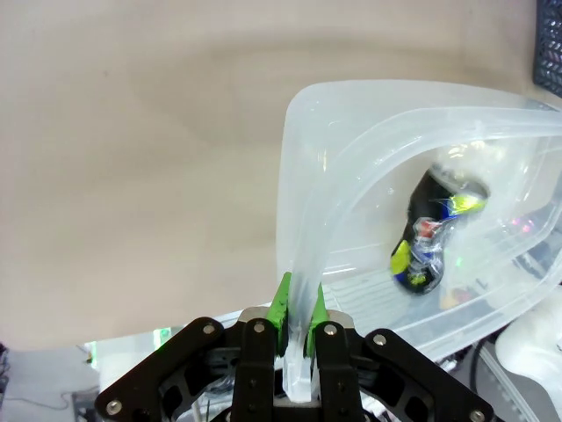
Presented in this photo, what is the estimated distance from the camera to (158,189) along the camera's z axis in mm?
299

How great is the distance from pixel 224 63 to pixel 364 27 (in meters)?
0.143

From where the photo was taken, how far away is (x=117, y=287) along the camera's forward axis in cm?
34.6

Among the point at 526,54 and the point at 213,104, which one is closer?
the point at 213,104

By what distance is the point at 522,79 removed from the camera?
14.34 inches

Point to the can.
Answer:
(430, 234)

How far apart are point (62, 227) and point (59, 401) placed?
2568 millimetres

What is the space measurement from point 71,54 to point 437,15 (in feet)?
1.219

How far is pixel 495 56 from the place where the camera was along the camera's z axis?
328 millimetres

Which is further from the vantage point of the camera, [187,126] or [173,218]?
[173,218]

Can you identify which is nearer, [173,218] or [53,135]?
[53,135]

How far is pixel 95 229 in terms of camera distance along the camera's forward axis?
29.7cm

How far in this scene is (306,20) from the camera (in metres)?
0.251

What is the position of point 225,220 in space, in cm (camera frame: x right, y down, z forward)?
(-6.1, 0.5, 34.4)

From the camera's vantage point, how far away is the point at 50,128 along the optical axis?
22.8 cm

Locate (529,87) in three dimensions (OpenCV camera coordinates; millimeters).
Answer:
(410, -211, 378)

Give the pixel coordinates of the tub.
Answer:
(303,176)

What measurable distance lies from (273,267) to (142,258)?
0.539 feet

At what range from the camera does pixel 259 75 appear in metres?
0.269
